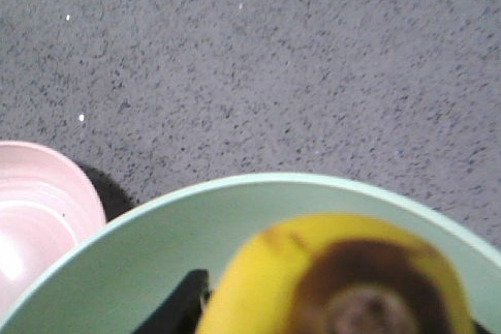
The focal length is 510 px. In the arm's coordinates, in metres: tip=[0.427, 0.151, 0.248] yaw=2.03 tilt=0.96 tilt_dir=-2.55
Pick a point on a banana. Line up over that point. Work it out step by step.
Banana: at (336, 322)
Spot straight below the gripper: (306, 305)
Error right in the picture ~ 0.013 m
Error up in the picture ~ -0.017 m
Picture right, in the arm's axes = (cos(yaw), sin(yaw)) = (cos(2.03), sin(2.03)) = (-0.443, 0.896)
Picture up, in the arm's axes = (-sin(yaw), cos(yaw)) = (-0.896, -0.443)
Move = error right * picture right + error up * picture up = 0.013 * (-0.443, 0.896) + (-0.017) * (-0.896, -0.443) = (0.009, 0.019) m
Goal = tip + move = (0.427, 0.151) + (0.009, 0.019) = (0.436, 0.170) m
Distance to move = sqrt(0.009**2 + 0.019**2) = 0.021 m
Lined up before the move (within 0.02 m)? 0.021 >= 0.02, so no
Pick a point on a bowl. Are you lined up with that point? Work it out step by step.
Bowl: at (95, 296)
Spot straight below the gripper: (306, 305)
Error right in the picture ~ -0.087 m
Error up in the picture ~ 0.026 m
Picture right, in the arm's axes = (cos(yaw), sin(yaw)) = (cos(2.03), sin(2.03)) = (-0.443, 0.896)
Picture up, in the arm's axes = (-sin(yaw), cos(yaw)) = (-0.896, -0.443)
Move = error right * picture right + error up * picture up = -0.087 * (-0.443, 0.896) + 0.026 * (-0.896, -0.443) = (0.015, -0.089) m
Goal = tip + move = (0.427, 0.151) + (0.015, -0.089) = (0.442, 0.062) m
Distance to move = sqrt(0.015**2 + (-0.089)**2) = 0.090 m
Lined up (within 0.02 m)? 0.090 >= 0.02, so no
